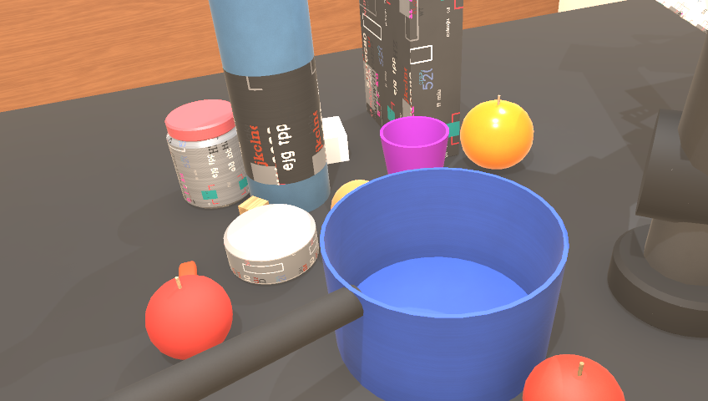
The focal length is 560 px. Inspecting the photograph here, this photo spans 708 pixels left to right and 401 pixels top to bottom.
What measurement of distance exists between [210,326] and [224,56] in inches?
9.62

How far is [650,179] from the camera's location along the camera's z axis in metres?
0.375

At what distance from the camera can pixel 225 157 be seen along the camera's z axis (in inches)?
22.70

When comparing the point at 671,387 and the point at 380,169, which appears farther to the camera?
the point at 380,169

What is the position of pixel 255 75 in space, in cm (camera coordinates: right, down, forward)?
(-8.8, -11.2, 49.9)

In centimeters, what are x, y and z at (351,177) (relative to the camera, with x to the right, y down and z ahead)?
(-0.3, -2.6, 64.1)

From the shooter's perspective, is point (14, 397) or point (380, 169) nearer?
point (14, 397)

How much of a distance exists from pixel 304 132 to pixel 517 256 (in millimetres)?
230

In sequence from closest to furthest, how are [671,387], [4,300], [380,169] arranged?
[671,387]
[4,300]
[380,169]

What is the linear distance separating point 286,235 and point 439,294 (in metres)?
0.144

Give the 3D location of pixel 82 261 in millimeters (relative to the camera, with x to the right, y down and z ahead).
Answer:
(-268, 60, 549)

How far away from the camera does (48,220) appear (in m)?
0.614

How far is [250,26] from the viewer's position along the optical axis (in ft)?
1.557

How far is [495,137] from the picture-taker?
58.5 centimetres

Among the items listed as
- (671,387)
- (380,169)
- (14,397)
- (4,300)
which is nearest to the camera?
(671,387)

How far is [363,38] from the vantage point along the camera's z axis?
722 mm

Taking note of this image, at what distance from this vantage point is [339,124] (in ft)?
2.240

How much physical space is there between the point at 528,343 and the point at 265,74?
0.314 metres

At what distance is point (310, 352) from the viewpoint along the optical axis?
0.430m

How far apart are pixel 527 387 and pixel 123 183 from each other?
1.713 feet

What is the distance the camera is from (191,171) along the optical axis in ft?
1.896

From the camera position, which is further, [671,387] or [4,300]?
[4,300]

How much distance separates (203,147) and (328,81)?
37.5 cm
